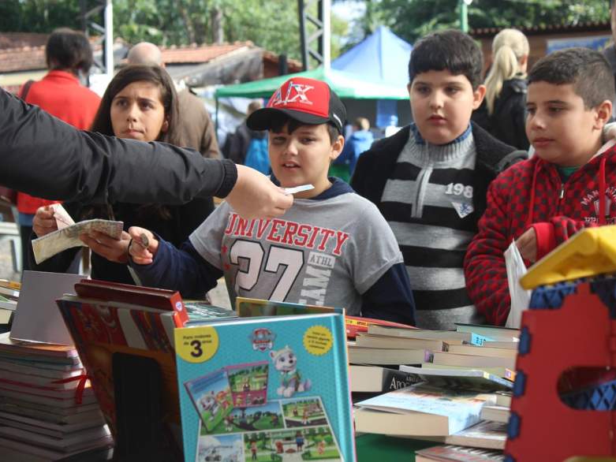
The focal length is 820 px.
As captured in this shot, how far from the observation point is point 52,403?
168cm

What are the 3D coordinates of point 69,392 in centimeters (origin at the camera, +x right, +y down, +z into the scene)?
(-49, 33, 168)

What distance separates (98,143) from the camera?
5.07 feet

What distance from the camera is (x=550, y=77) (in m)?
2.43

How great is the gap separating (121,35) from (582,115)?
30242 mm

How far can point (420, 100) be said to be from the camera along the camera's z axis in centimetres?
282

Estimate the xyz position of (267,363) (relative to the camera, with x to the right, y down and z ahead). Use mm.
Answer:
(-61, 202, 1250)

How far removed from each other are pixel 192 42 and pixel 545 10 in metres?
14.0

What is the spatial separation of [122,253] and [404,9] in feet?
100

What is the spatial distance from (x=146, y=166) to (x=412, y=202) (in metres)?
1.40

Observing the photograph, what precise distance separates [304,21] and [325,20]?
1.63 feet

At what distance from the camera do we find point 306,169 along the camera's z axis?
2.47 metres

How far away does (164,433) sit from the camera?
4.93 ft

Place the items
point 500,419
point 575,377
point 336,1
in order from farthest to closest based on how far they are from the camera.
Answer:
point 336,1 → point 500,419 → point 575,377

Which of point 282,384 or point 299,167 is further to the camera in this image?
point 299,167

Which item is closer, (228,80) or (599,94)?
(599,94)

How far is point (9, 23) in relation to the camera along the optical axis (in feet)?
109

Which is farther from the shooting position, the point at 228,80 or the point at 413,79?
the point at 228,80

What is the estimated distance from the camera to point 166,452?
4.92ft

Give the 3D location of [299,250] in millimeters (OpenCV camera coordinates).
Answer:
(-25, 55, 2349)

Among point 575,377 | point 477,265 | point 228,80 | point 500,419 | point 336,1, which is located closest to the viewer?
point 575,377

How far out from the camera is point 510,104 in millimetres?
3979

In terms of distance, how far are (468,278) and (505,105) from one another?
1.79 metres
